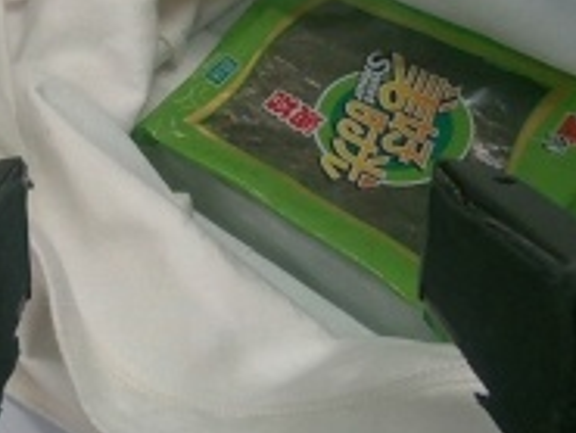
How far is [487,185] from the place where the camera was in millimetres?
98

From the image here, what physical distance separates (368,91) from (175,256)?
3.89 inches

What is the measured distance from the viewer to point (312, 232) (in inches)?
8.10

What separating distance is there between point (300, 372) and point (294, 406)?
0.029 m

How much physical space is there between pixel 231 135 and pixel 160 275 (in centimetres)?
6.9

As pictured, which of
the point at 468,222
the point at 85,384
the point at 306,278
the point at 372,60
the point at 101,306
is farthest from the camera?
the point at 372,60

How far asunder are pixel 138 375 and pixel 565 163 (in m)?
0.140

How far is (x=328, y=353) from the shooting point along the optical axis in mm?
172

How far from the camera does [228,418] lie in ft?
0.449

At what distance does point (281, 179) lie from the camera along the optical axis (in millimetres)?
217

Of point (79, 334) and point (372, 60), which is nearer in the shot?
point (79, 334)

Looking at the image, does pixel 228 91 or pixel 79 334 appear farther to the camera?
pixel 228 91

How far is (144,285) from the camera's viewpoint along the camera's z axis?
17.3 cm

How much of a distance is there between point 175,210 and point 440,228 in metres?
0.100

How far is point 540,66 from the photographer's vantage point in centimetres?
24.0

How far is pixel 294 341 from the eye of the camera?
172 millimetres

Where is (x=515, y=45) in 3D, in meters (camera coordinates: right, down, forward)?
(0.074, -0.058, 0.238)

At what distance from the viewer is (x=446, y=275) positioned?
103 millimetres

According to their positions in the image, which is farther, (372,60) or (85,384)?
(372,60)

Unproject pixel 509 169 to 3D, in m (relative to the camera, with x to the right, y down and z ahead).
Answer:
(0.065, -0.015, 0.217)

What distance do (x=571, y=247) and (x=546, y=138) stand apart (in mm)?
151

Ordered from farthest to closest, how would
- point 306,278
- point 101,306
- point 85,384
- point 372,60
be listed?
point 372,60 > point 306,278 > point 101,306 > point 85,384

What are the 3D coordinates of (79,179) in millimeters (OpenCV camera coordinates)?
(-60, -11, 188)
